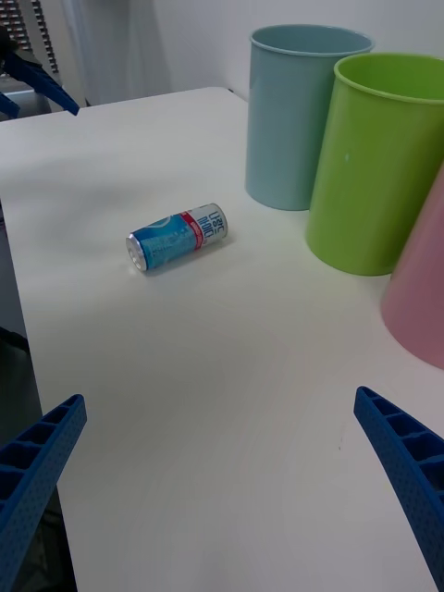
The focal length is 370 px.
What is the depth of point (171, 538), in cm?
27.7
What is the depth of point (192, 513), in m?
0.289
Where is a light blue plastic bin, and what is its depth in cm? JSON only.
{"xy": [294, 115], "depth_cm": 47.2}
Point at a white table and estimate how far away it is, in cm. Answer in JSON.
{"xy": [231, 388], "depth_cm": 36.6}
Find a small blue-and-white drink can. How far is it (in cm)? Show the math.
Pixel: (177, 239)
Endpoints: (129, 257), (224, 216)
Size in the image = sqrt((224 - 129)**2 + (257 - 216)**2) = 103 px
Physical size ~ 13.9 cm
Depth = focal length * physical size / size in the image = 370 * 13.9 / 103 = 49.9 cm
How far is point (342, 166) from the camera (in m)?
0.406
